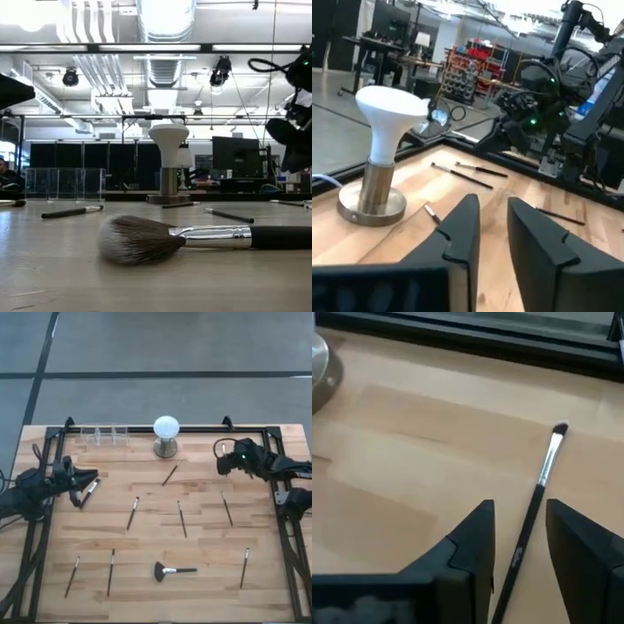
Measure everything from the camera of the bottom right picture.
the brush handle at 532,506 lateral position vs fingertips - Right by 11 millimeters.
fingertip approach distance the brush handle at 532,506 - 64 millimeters.
